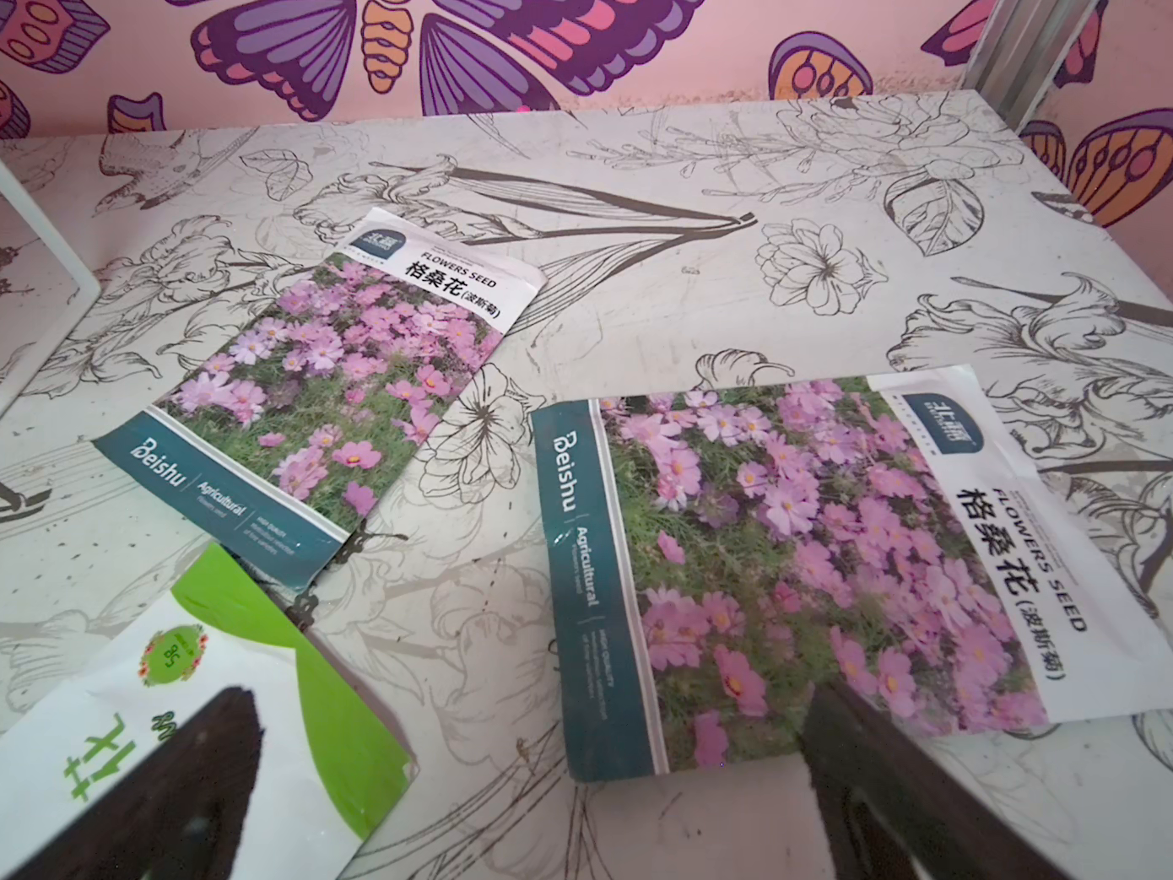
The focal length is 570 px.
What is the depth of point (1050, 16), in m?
0.343
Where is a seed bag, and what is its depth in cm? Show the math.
Location: (793, 537)
Edges: (553, 594), (1088, 539)
Span in the image = sqrt((1088 - 553)^2 + (594 - 539)^2) = 538 px
True span ≈ 17.9 cm
Depth = focal length * true span / span in the image = 570 * 17.9 / 538 = 19.0 cm
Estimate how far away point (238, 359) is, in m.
0.249
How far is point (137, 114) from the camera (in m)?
0.426
